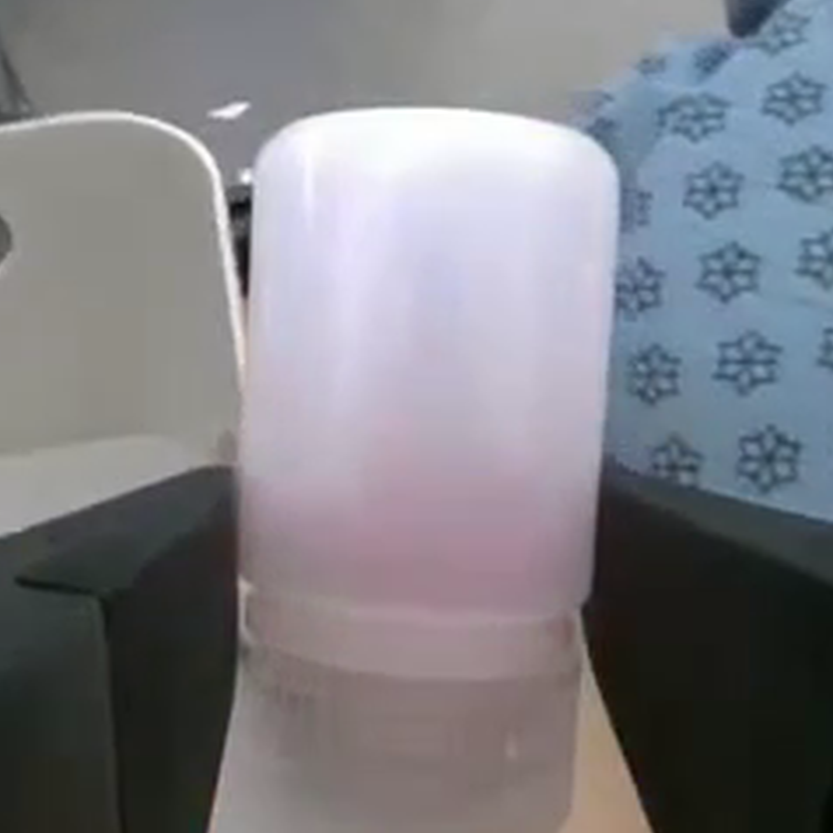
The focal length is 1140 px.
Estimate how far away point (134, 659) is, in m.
0.068
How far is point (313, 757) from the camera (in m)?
0.089
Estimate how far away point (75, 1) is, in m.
1.989
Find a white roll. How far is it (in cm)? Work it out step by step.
Pixel: (425, 446)
Edges: (240, 478), (596, 499)
Span in the image = √((596 - 240)² + (499 - 478)²) = 357 px
True span ≈ 3.0 cm
Distance = focal length · true span / span in the image = 1140 · 3.0 / 357 = 9.6 cm
